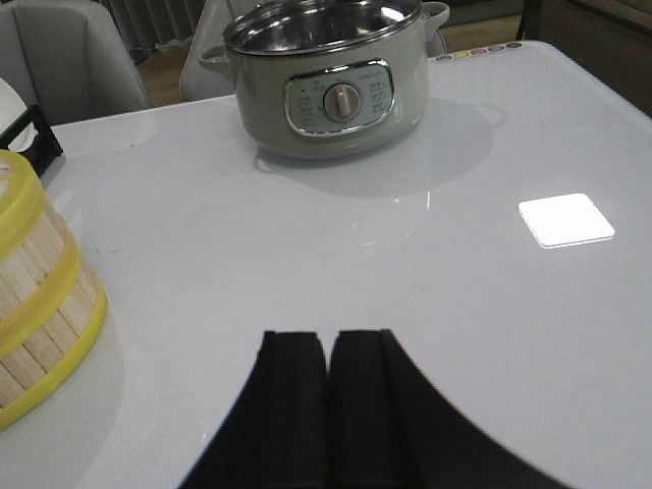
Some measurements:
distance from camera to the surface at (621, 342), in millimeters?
Estimated at 351 millimeters.
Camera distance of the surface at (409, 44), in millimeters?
Its depth is about 555 millimeters.
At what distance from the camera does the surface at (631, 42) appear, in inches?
The surface at (631, 42) sits about 46.5 inches away.
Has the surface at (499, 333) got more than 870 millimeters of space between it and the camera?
no
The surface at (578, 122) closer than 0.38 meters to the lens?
no
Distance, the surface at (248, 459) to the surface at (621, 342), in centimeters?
Around 35.6 centimeters.
